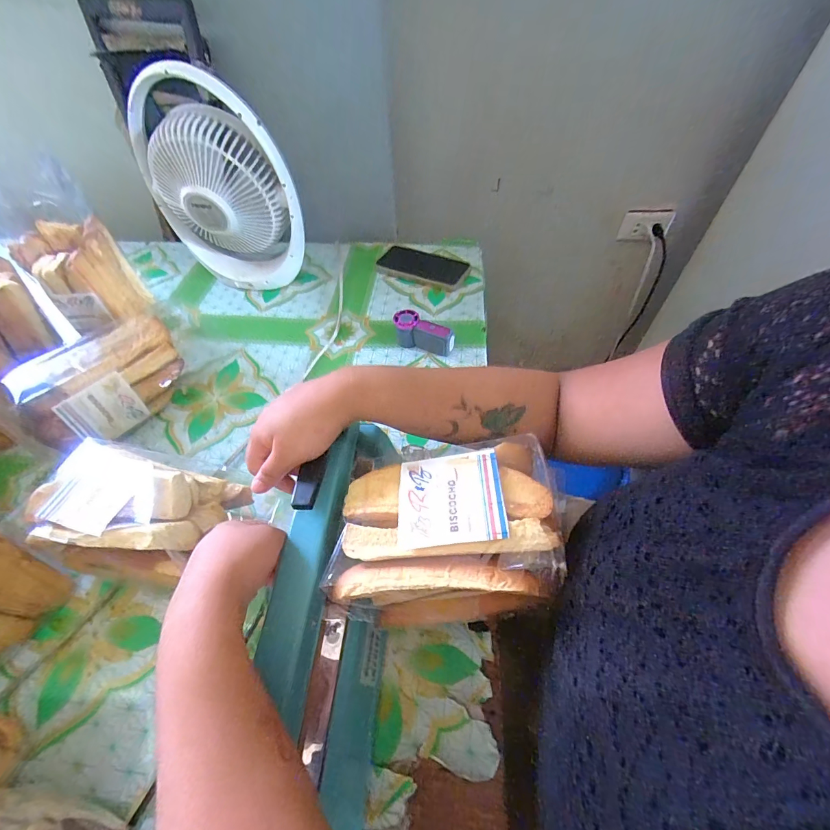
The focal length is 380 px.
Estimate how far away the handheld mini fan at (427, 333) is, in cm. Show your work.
Endpoints: (393, 324), (454, 339)
True span ≈ 9.3 cm
Span in the image = √((454 - 393)² + (339 - 324)²) = 63 px
Distance = focal length · true span / span in the image = 380 · 9.3 / 63 = 56.1 cm
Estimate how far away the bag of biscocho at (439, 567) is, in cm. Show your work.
Endpoints: (324, 582), (560, 533)
True span ≈ 16.9 cm
Span in the image = √((560 - 324)² + (582 - 533)²) = 241 px
Distance = focal length · true span / span in the image = 380 · 16.9 / 241 = 26.6 cm
